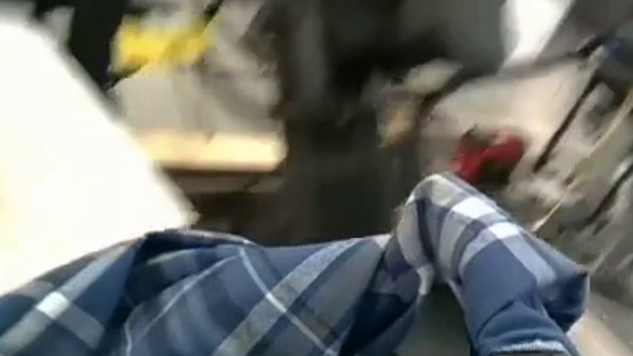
<question>Going by depth from the camera, is point column 155, row 150 the nearer one relative to point column 17, row 82?
Options: Yes | No</question>
<answer>No</answer>
<question>Going by depth from the camera, is point column 53, row 258 the nearer one relative to point column 42, row 10?
Options: No | Yes</question>
<answer>Yes</answer>
<question>What's the range from the camera to point column 4, row 173?
Options: 0.903 m | 0.299 m | 0.433 m | 0.625 m</question>
<answer>0.625 m</answer>
<question>For this image, determine the depth of point column 14, row 102.
Options: 0.589 m | 1.014 m | 1.744 m</question>
<answer>0.589 m</answer>
<question>How far do you reckon point column 14, row 102 is from point column 155, row 150?
Options: 0.177 m | 0.354 m | 0.045 m | 0.089 m</question>
<answer>0.354 m</answer>
